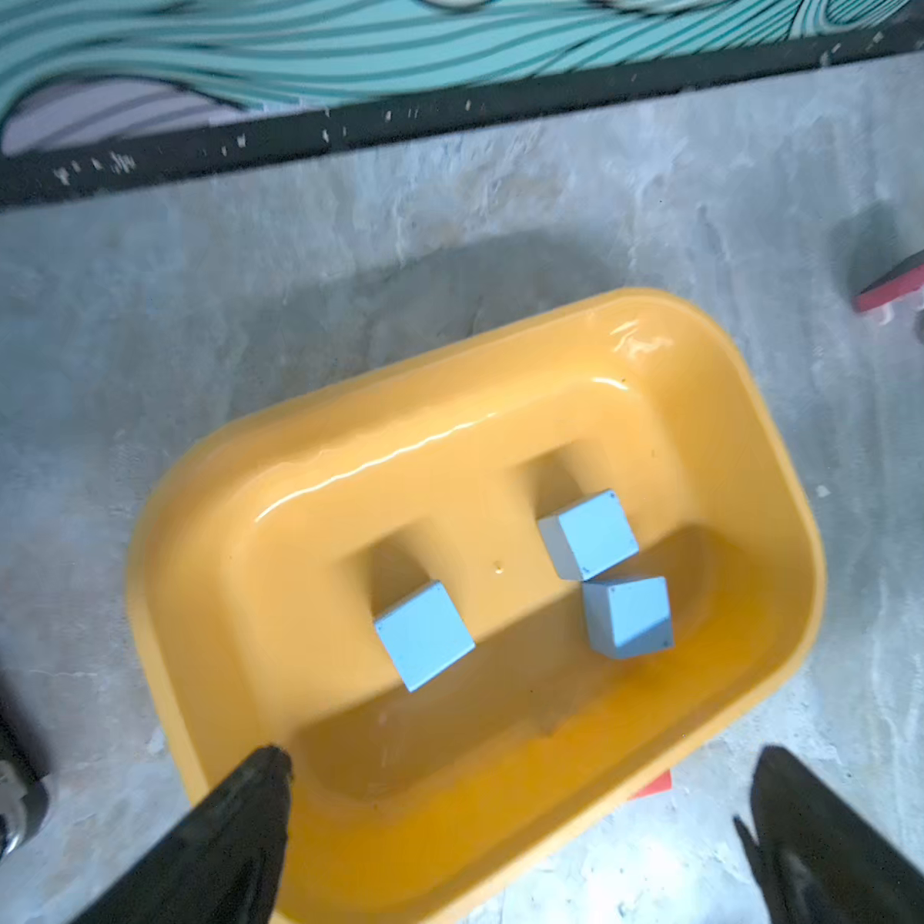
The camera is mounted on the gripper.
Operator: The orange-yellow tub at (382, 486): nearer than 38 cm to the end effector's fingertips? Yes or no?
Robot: yes
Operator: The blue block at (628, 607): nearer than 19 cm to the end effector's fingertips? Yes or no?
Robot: yes
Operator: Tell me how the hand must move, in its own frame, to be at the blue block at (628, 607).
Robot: right 4.9 cm / down 6.7 cm / forward 11.8 cm
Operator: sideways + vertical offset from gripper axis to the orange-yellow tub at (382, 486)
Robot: left 6.3 cm / down 2.6 cm
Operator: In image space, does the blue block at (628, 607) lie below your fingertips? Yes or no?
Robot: no
